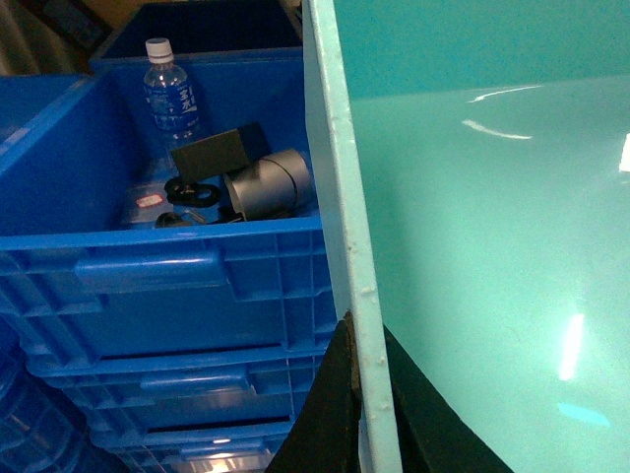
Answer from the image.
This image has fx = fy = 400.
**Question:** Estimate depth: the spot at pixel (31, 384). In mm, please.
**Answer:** I'd say 390 millimetres.

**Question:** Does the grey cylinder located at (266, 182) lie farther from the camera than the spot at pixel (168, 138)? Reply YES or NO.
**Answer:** NO

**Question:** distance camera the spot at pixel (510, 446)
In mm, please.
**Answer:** Its depth is about 148 millimetres.

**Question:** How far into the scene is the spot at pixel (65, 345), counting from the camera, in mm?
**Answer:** Close to 355 millimetres.

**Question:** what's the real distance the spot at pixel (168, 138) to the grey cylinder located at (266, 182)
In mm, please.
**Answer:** Roughly 203 millimetres.

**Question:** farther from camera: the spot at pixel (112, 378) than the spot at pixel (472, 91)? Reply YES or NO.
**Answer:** YES

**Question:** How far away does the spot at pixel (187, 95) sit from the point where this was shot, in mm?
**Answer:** About 544 millimetres.

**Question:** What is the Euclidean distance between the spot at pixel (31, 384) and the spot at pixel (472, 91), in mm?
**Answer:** roughly 462 millimetres

